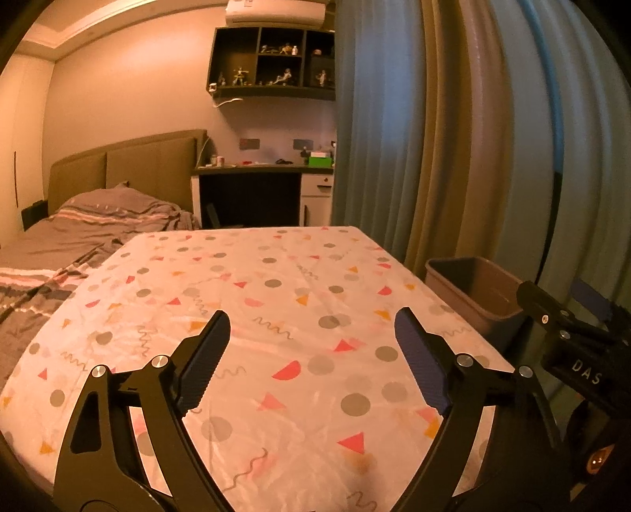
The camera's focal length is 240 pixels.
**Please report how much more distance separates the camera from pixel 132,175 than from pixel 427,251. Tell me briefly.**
Around 76 cm, I think.

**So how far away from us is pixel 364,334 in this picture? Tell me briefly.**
It's roughly 32 cm from the lens.

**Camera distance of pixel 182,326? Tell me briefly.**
Pixel 182,326 sits about 31 cm away.

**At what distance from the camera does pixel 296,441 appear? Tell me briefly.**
I'd say 17 cm.

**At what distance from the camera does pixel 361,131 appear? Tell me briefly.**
Somewhere near 106 cm.

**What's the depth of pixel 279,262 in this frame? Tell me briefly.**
That's 54 cm.

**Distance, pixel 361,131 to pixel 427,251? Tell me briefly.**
Roughly 72 cm in a straight line.

